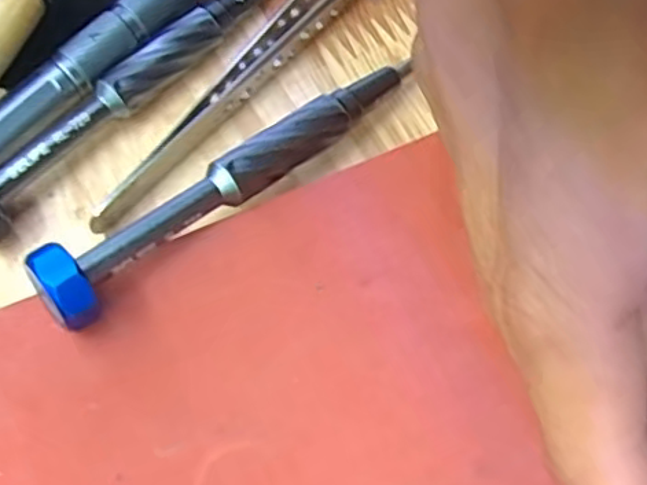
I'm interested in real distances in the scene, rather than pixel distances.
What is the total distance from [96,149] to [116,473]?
79mm

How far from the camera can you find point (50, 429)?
0.479 feet

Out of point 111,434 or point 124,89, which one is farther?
point 124,89

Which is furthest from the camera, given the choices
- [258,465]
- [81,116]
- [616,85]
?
[81,116]

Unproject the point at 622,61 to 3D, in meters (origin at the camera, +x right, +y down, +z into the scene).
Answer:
(0.036, -0.022, 0.097)

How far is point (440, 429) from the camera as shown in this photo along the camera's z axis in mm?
150

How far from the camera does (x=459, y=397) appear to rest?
0.153 m

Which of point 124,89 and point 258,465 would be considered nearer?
point 258,465

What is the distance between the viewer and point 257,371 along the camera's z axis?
153 mm

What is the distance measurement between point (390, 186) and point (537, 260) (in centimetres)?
7.3

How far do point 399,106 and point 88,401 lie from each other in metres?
0.102

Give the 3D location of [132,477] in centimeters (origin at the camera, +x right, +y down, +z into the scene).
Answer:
(-3.6, 4.4, 14.3)

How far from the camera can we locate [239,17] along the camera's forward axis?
7.73 inches

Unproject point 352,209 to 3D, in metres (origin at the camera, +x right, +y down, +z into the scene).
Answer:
(0.006, -0.007, 0.171)

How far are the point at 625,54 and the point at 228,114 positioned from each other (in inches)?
4.30

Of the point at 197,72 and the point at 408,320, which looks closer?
the point at 408,320

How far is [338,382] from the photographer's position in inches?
6.00

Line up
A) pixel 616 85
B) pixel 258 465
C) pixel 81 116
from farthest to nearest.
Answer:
pixel 81 116, pixel 258 465, pixel 616 85

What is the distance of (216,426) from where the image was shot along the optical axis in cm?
14.8

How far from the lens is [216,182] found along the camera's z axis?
0.164m

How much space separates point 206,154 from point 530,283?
0.332 ft

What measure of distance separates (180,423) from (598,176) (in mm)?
90

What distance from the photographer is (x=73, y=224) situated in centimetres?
17.5
